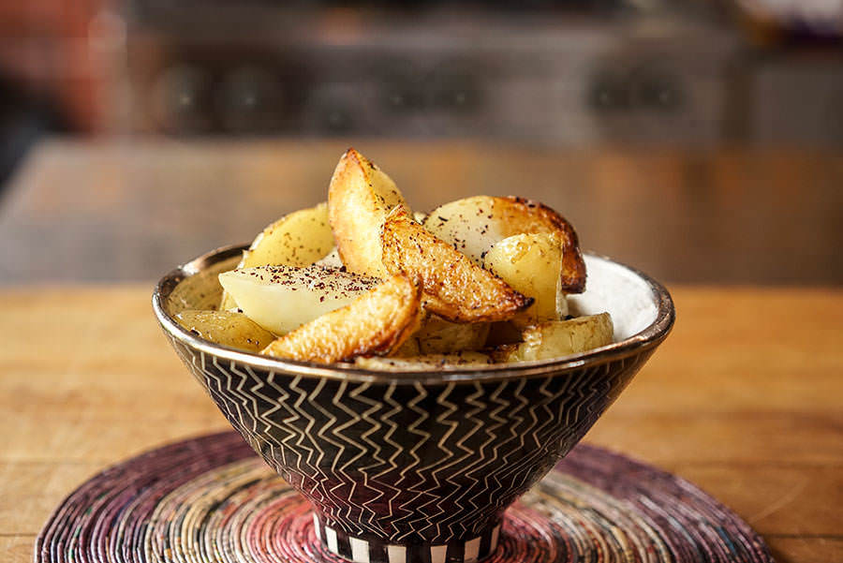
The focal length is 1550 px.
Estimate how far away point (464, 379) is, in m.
0.504
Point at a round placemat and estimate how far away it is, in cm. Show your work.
Location: (276, 522)
Endpoints: (57, 511), (760, 539)
Span in the image = sqrt((760 - 57)**2 + (539 - 511)**2) = 704 px
Physical span ~ 28.8 cm
Depth = focal length * physical span / span in the image = 1550 * 28.8 / 704 = 63.4 cm
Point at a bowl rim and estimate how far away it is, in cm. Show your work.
Location: (414, 376)
Endpoints: (163, 327), (650, 349)
Span in the image = sqrt((650 - 163)**2 + (349 - 327)**2) = 487 px
Physical span ~ 16.4 cm
Depth = focal length * physical span / span in the image = 1550 * 16.4 / 487 = 52.2 cm
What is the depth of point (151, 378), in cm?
80.3
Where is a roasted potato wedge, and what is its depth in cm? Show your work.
Location: (503, 224)
Endpoints: (432, 211), (580, 252)
Span in the image = sqrt((580 - 432)**2 + (252 - 211)**2) = 154 px
Physical span ~ 5.9 cm
Depth = focal length * physical span / span in the image = 1550 * 5.9 / 154 = 59.4 cm
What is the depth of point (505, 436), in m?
0.530
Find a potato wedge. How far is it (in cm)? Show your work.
Location: (357, 326)
Endpoints: (261, 352), (421, 300)
Span in the image = sqrt((421 - 261)**2 + (352 - 300)**2) = 168 px
Physical span ~ 5.6 cm
Depth = focal length * physical span / span in the image = 1550 * 5.6 / 168 = 51.7 cm
